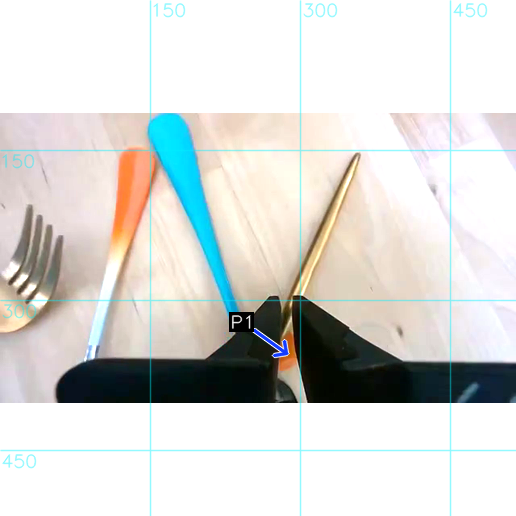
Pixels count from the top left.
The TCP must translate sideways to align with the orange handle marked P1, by 0.002 m to the right.
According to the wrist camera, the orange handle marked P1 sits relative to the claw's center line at 0.027 m down.
